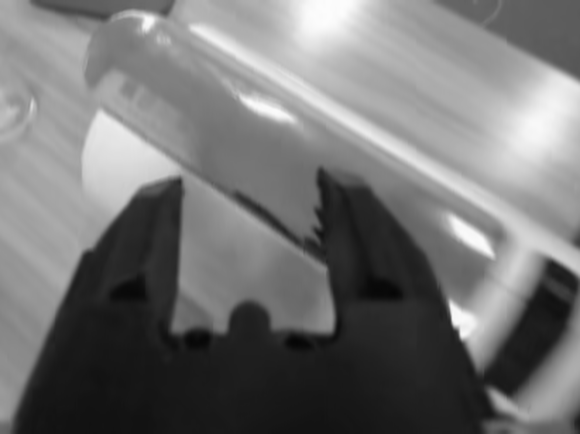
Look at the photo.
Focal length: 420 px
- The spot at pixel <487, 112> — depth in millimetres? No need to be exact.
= 438
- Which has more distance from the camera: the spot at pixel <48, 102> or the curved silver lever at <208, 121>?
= spot at pixel <48, 102>
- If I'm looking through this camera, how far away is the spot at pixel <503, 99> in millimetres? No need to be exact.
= 446
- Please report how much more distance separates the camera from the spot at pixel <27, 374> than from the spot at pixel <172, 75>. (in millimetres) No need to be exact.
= 160
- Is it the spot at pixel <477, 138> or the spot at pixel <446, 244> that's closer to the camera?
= spot at pixel <446, 244>
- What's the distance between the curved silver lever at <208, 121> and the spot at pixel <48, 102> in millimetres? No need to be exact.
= 329
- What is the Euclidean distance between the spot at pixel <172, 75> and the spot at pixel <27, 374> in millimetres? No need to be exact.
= 286
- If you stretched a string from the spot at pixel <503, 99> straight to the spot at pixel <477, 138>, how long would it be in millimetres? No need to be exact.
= 58
